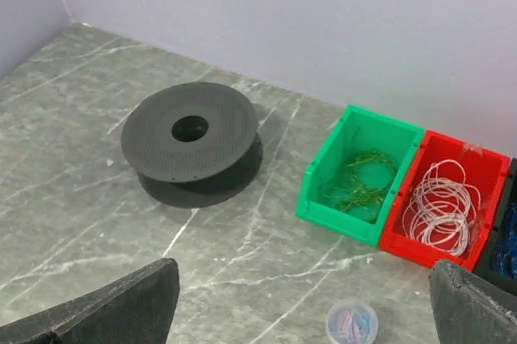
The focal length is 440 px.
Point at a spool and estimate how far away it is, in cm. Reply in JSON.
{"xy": [190, 131], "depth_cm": 66.3}
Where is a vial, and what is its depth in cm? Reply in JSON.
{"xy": [352, 326], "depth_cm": 49.9}
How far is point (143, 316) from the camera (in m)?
0.120
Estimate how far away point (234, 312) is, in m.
0.554
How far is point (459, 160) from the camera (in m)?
0.614
